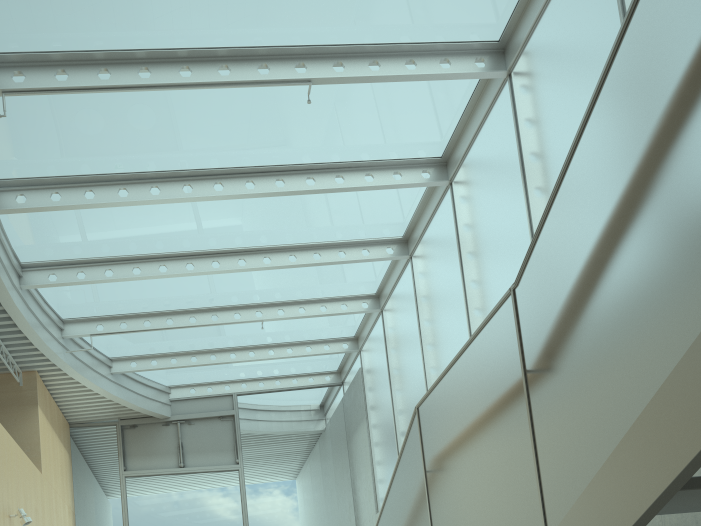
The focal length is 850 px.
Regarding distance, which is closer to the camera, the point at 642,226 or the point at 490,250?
the point at 642,226

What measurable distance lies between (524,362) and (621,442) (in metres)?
0.83

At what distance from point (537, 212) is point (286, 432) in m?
8.77

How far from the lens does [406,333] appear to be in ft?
36.4

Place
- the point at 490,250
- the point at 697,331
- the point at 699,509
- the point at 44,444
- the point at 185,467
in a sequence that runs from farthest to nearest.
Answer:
the point at 185,467 > the point at 44,444 > the point at 490,250 > the point at 699,509 > the point at 697,331

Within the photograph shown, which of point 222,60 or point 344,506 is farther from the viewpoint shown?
point 344,506

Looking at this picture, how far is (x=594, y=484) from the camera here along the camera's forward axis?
2.62m

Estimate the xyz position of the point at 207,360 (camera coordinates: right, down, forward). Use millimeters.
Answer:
(-2218, 1463, 13435)

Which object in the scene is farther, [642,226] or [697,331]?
[642,226]

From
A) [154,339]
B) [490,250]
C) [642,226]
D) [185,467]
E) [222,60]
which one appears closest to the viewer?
[642,226]

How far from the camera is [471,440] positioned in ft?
12.6

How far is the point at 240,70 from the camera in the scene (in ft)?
24.3

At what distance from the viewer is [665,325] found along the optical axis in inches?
92.0

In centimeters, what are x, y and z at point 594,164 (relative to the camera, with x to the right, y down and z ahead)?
(75, -29, 281)

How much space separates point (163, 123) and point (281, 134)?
42.3 inches

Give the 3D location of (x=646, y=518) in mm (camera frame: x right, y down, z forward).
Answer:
(860, 708, 2354)

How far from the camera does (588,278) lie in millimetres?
2800

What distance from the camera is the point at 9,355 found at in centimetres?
1095

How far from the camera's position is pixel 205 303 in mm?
11769

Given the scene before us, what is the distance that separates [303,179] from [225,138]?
0.99 metres

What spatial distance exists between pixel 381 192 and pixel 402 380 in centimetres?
267

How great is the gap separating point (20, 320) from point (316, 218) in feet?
11.5

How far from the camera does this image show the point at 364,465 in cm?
1357
